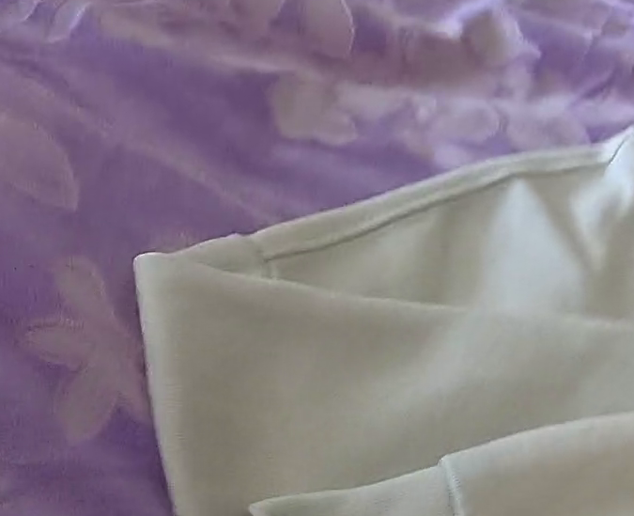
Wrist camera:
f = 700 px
What depth does the camera see the spot at (x=621, y=284) at?
Answer:
~228 mm.
From the camera's viewpoint, is the spot at (x=230, y=493) closer in than the spot at (x=353, y=116)? (Y/N)
Answer:
Y.
What's the distance from my viewpoint to the spot at (x=618, y=34)?
Answer:
~365 mm.
What's the depth of the spot at (x=493, y=34) in this frame?
Answer:
~317 mm.
Let me check the distance from the spot at (x=230, y=493) to the spot at (x=621, y=284).
Answer:
~152 mm.
Compute the depth of the spot at (x=531, y=278) in camera coordinates.
Answer:
~223 mm.
the depth at the spot at (x=42, y=27)?
Answer:
~243 mm.
